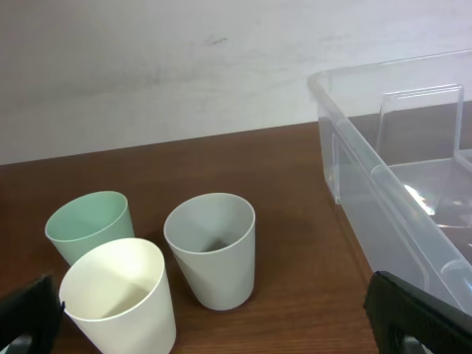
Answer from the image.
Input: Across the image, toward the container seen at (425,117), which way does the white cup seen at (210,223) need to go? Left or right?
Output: right
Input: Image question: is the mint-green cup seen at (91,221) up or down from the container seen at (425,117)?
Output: down
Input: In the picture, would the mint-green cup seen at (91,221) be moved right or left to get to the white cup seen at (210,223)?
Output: right
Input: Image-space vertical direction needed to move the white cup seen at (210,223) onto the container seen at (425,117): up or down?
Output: up
